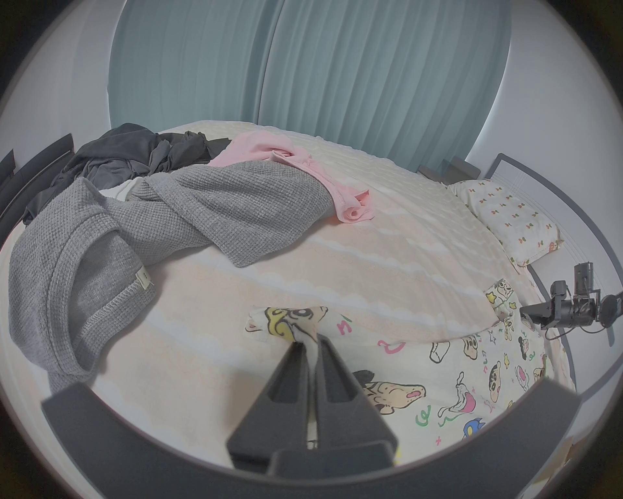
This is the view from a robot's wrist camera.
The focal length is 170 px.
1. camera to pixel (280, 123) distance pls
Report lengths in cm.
96.7 centimetres
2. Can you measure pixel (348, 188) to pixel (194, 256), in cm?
27.0 centimetres
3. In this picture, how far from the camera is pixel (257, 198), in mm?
157 millimetres
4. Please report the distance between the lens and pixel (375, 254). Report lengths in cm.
22.0 centimetres
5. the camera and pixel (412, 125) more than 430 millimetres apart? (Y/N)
Y
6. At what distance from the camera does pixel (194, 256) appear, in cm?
15.8 centimetres
